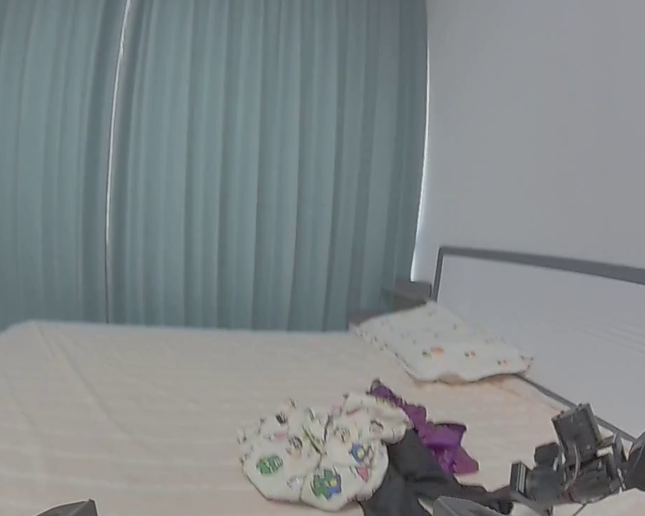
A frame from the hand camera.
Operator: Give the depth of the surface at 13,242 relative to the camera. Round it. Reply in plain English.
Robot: The distance from the camera to the surface at 13,242 is 158 cm.
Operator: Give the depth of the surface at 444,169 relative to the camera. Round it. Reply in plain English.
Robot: The distance from the camera to the surface at 444,169 is 191 cm.
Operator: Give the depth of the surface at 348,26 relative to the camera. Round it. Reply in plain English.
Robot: The distance from the camera to the surface at 348,26 is 199 cm.
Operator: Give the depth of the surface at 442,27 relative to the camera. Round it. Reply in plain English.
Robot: The distance from the camera to the surface at 442,27 is 193 cm.
